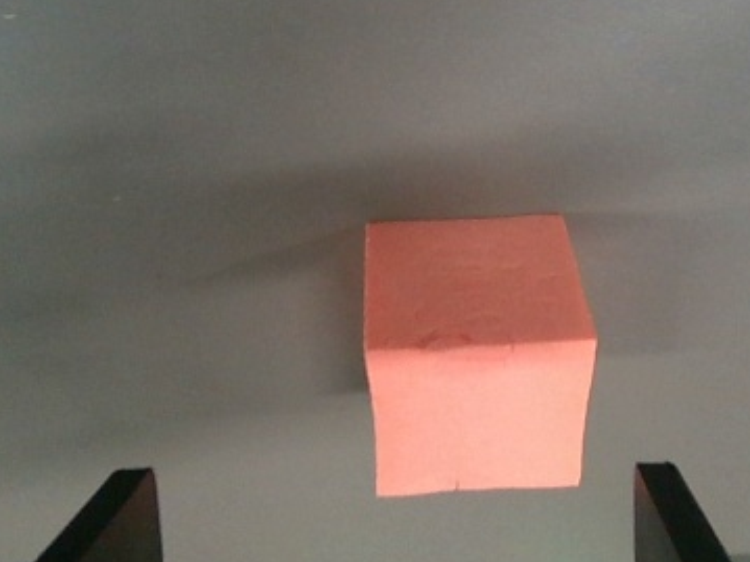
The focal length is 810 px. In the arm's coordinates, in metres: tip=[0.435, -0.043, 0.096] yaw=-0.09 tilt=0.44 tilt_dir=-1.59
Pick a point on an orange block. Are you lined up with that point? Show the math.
Orange block: pixel (477, 349)
Where the gripper would land: (403, 198)
Offset right in the picture ≈ 0.019 m
Offset up in the picture ≈ -0.010 m
Picture right, in the arm's axes = (cos(yaw), sin(yaw)) = (cos(-0.09), sin(-0.09)) = (0.996, -0.090)
Picture up, in the arm's axes = (-sin(yaw), cos(yaw)) = (0.090, 0.996)
Move = offset right × picture right + offset up × picture up = 0.019 × (0.996, -0.090) + (-0.010) × (0.090, 0.996) = (0.018, -0.012) m
Goal = tip + move = (0.435, -0.043) + (0.018, -0.012) = (0.453, -0.055) m
Distance to move = √(0.018² + (-0.012)²) = 0.022 m
Lined up (within 0.02 m)? 0.022 ≥ 0.02, so no
